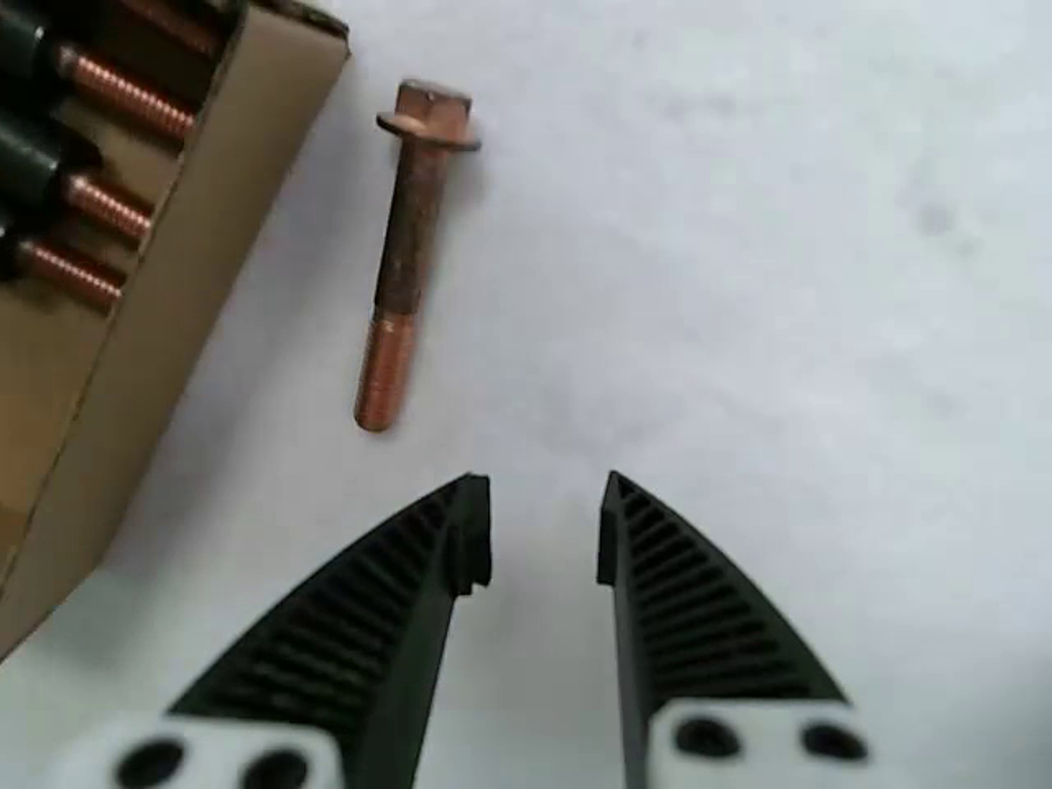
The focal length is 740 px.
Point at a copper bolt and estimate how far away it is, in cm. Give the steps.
Pixel: (408, 249)
Edge pixels: (409, 383), (431, 84)
Size in the image = sqrt((431 - 409)**2 + (383 - 84)**2) = 300 px
Physical size ~ 7.0 cm
Distance from the camera = focal length * physical size / size in the image = 740 * 7.0 / 300 = 17.3 cm
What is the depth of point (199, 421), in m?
0.195
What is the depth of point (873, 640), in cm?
19.8
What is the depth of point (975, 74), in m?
0.158
